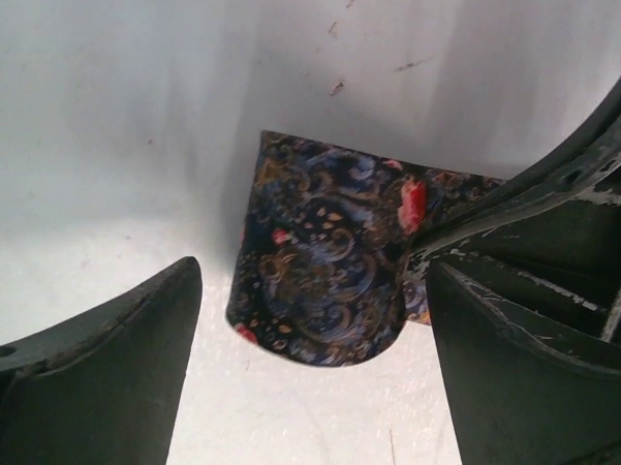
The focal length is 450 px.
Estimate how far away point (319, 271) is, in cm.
13.3
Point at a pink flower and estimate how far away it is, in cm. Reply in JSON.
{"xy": [412, 209], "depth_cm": 13.7}
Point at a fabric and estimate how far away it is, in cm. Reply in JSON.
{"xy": [328, 297], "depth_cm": 13.3}
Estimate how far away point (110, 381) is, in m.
0.085
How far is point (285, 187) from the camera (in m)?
0.137
